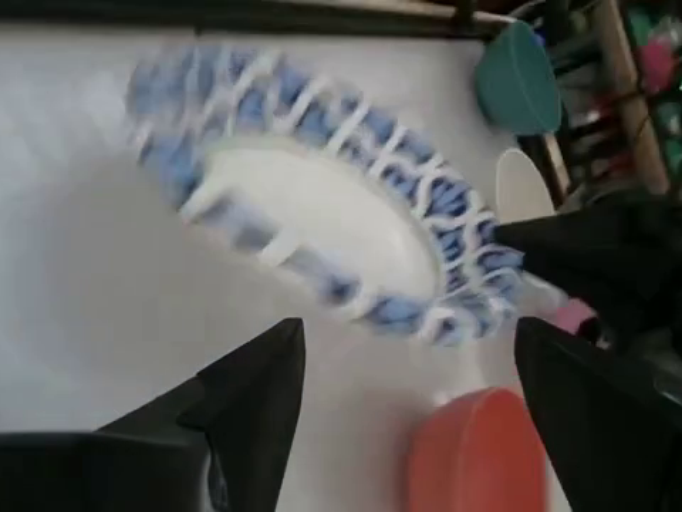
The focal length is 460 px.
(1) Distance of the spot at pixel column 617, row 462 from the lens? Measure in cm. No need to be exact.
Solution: 7
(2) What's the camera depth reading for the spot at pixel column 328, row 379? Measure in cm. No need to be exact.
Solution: 34
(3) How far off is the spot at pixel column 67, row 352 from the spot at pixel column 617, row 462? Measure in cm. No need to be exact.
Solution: 23
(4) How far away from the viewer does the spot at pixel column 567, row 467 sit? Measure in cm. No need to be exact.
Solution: 8
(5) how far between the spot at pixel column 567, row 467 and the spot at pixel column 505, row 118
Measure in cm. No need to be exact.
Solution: 62
